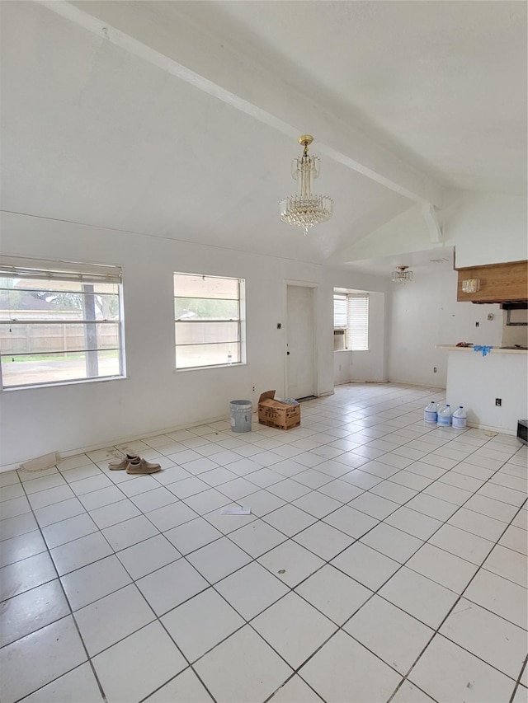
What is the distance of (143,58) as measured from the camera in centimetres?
218

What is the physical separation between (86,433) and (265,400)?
232 centimetres

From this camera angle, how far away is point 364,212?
4.91 metres

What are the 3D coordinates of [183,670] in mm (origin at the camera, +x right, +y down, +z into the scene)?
(-344, 1364, 1490)

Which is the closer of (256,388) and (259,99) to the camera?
(259,99)

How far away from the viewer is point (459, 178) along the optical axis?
4.02 meters

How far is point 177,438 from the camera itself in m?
4.43

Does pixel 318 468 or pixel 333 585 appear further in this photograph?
pixel 318 468

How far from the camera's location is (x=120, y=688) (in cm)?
142

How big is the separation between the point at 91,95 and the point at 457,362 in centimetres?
513

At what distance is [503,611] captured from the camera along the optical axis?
1.79m

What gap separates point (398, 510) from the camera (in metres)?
2.71

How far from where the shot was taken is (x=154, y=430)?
177 inches

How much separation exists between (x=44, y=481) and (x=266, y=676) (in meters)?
2.72

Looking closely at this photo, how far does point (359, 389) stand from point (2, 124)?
22.6 feet

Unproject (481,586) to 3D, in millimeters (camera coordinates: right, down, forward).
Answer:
(1215, 1315, 1950)

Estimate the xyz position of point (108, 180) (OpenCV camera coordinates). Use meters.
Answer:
(-1.46, -1.61, 3.27)

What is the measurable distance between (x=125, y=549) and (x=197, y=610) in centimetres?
75

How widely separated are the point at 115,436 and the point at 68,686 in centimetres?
291

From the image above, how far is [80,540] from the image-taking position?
239cm

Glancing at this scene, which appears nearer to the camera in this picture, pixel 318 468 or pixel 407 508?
pixel 407 508

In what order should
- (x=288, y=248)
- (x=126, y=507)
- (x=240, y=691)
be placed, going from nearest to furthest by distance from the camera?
1. (x=240, y=691)
2. (x=126, y=507)
3. (x=288, y=248)

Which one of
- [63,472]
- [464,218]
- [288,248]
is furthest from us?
[288,248]
